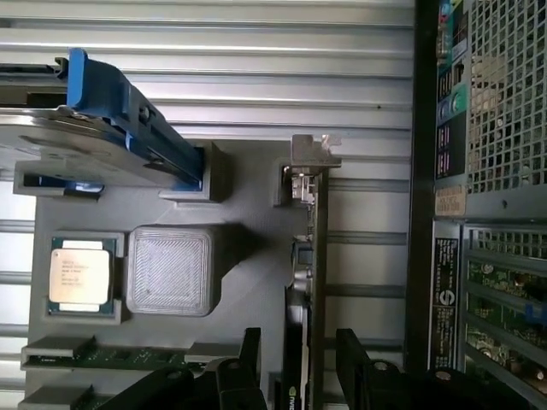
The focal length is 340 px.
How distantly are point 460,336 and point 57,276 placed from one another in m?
0.280

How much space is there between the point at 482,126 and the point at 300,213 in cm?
12.4

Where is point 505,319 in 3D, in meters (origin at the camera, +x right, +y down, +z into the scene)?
(0.155, 0.074, 0.221)

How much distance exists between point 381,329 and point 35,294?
258 mm

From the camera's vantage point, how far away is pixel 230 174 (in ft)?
0.818

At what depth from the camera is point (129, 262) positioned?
10.7 centimetres

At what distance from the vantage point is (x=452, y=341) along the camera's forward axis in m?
0.226

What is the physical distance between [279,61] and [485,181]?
168 millimetres

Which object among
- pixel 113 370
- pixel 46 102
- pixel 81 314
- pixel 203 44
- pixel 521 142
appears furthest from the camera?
pixel 203 44

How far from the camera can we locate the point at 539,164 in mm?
140

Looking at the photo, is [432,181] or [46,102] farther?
[432,181]

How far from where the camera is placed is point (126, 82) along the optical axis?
0.340ft

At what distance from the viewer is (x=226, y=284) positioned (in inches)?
9.68

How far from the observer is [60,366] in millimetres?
217

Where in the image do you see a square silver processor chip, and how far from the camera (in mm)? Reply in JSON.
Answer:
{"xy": [81, 277], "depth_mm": 233}

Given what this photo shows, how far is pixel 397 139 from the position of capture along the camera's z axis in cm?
25.2

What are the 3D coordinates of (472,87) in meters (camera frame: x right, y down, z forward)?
(0.114, -0.070, 0.190)

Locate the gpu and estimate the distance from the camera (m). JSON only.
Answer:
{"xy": [309, 257], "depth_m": 0.181}

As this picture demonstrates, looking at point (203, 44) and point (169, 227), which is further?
point (203, 44)
